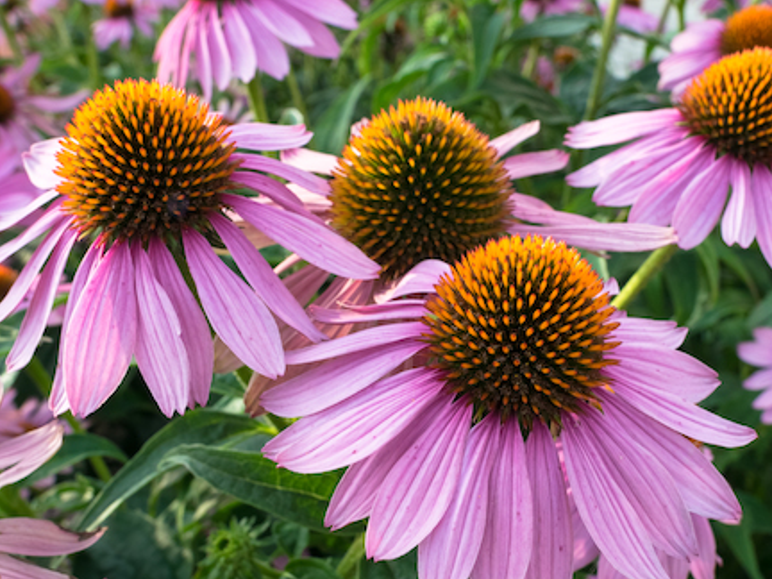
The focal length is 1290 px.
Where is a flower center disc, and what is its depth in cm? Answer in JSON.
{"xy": [522, 331], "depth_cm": 23.2}
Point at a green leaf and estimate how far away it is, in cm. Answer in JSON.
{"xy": [260, 481], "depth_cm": 25.6}
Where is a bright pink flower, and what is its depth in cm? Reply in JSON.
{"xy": [508, 429], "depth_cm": 23.3}
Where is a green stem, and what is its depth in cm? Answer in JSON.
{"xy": [610, 20], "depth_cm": 43.1}
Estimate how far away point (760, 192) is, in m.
0.288
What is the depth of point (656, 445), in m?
0.233
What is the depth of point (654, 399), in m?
0.235
